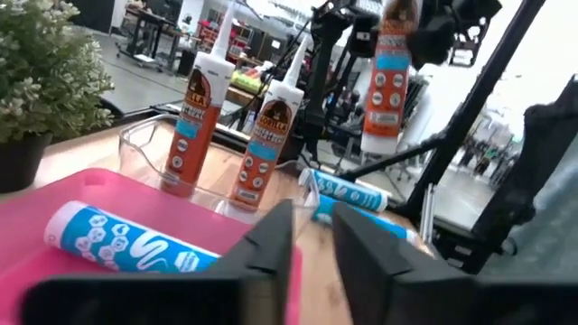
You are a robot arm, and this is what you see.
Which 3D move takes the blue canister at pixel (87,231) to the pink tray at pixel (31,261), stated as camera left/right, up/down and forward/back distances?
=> Left by 0.046 m, down by 0.026 m, back by 0.008 m
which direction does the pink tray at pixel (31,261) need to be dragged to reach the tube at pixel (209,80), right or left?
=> Right
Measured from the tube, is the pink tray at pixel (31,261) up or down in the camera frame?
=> Down
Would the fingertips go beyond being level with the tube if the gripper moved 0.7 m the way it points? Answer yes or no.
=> Yes
